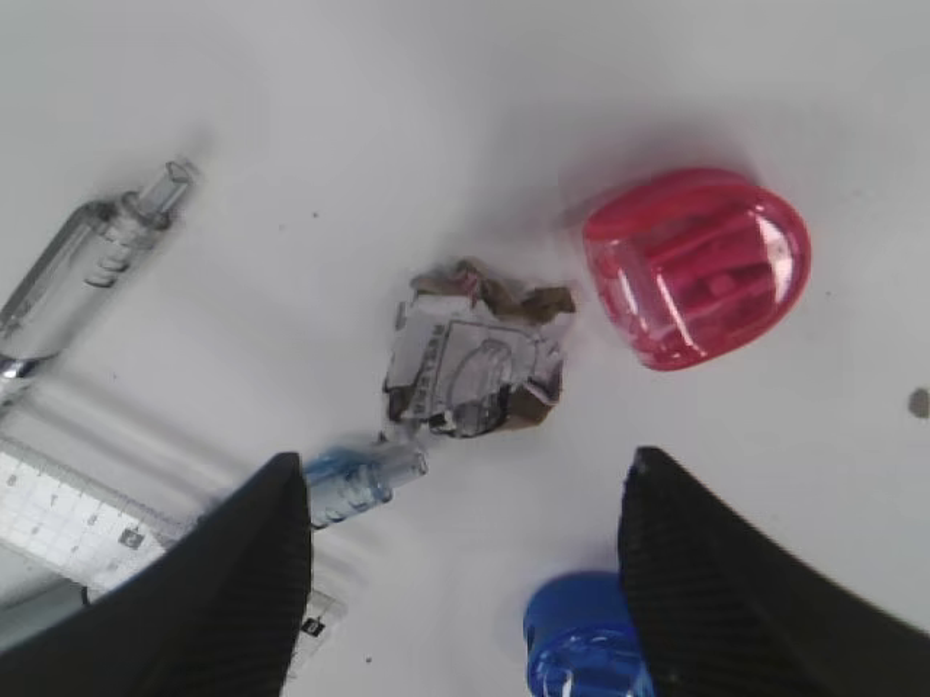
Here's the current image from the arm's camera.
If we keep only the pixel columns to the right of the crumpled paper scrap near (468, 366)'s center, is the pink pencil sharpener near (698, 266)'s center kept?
yes
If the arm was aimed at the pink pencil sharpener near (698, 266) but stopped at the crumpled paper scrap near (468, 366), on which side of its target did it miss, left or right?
left
